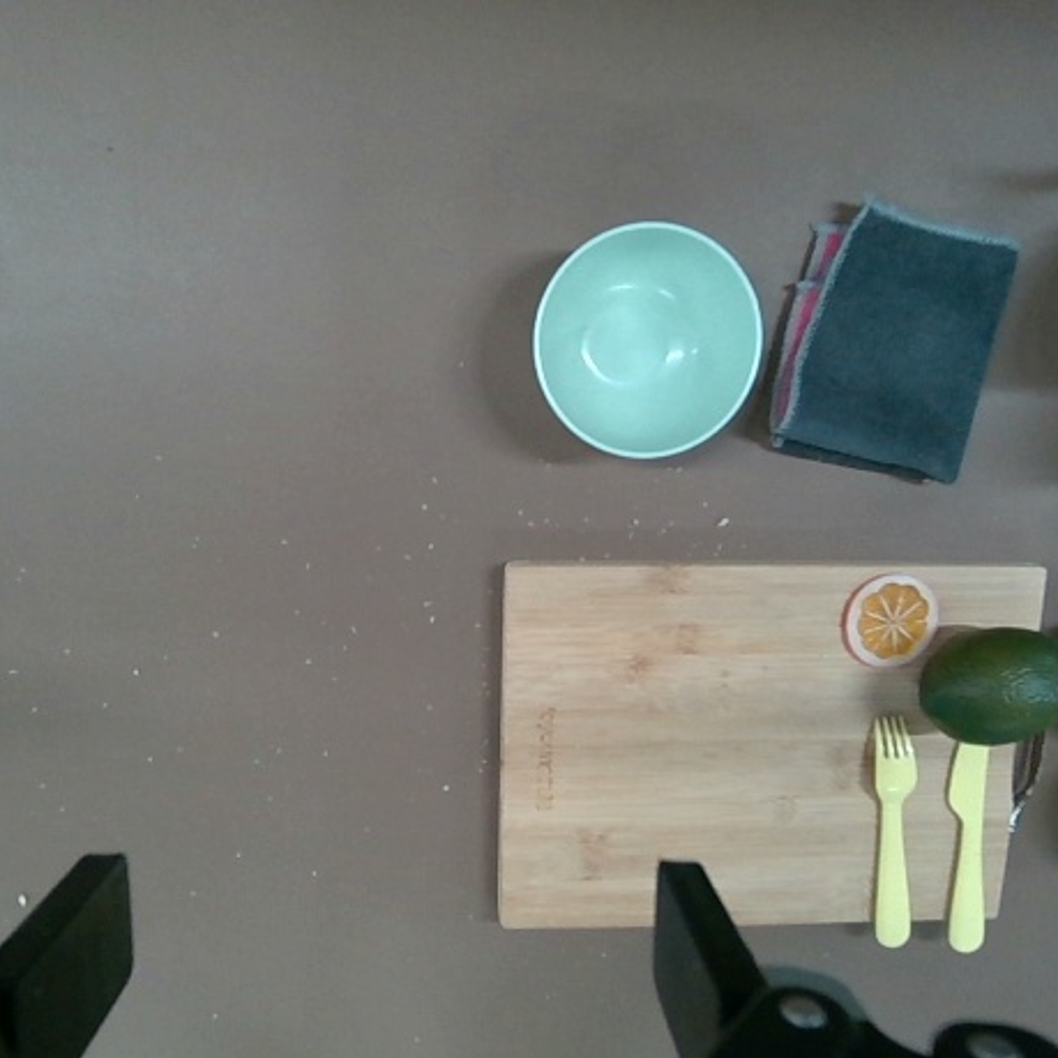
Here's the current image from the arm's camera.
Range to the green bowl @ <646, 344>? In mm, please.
499mm from the camera.
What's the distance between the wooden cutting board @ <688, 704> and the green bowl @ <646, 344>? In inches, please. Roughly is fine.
roughly 8in
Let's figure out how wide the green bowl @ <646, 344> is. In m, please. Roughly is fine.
The green bowl @ <646, 344>: about 0.12m.
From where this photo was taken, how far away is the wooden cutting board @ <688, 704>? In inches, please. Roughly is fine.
I'd estimate 21in.
